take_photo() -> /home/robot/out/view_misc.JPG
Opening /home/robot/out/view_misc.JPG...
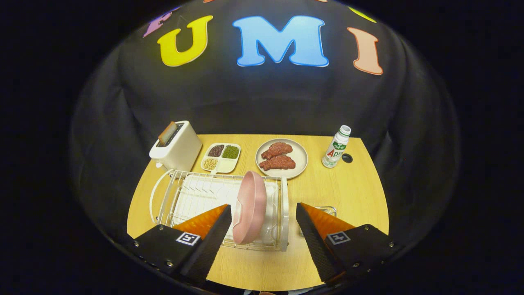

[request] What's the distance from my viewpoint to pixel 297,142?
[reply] ~56.0 centimeters
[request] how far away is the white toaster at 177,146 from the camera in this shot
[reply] ~41.5 centimeters
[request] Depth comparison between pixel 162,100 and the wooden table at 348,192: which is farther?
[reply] pixel 162,100
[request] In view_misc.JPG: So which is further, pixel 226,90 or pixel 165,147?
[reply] pixel 226,90
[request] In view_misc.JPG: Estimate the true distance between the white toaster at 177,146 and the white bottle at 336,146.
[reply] ~55.7 centimeters
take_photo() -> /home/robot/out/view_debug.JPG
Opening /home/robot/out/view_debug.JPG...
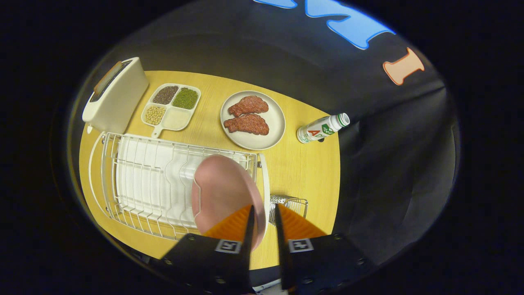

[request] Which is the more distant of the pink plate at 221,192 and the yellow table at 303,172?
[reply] the yellow table
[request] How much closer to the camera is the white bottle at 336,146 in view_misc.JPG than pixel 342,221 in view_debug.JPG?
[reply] 35.8 centimeters
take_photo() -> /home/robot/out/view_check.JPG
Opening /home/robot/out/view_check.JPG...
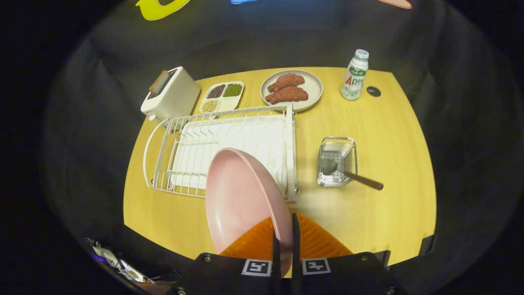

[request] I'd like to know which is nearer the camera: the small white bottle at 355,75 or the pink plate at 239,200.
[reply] the pink plate
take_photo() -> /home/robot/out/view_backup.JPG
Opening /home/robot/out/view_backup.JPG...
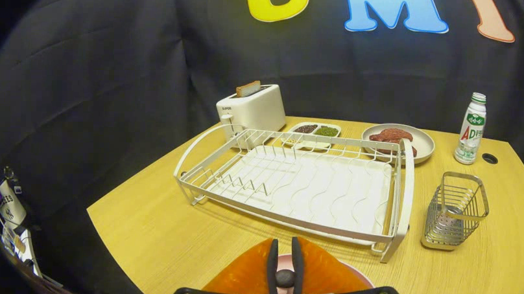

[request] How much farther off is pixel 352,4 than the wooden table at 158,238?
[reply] ~16.8 centimeters
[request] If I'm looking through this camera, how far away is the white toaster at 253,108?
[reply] ~56.3 centimeters
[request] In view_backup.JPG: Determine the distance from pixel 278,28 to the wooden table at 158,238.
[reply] ~84.6 centimeters
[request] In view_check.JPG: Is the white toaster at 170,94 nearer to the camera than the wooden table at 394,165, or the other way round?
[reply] the wooden table
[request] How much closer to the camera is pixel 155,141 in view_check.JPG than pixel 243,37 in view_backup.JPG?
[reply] 21.5 centimeters
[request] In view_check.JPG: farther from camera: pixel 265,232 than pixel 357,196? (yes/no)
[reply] no
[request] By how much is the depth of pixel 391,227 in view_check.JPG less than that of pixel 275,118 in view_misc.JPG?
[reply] 34.2 centimeters
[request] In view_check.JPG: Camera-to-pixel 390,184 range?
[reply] ~31.5 centimeters
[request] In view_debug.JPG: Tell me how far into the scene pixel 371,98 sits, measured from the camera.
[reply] ~42.9 centimeters
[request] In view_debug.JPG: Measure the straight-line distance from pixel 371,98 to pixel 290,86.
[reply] ~40.3 centimeters
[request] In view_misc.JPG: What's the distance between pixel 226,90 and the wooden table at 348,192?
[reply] ~67.3 centimeters
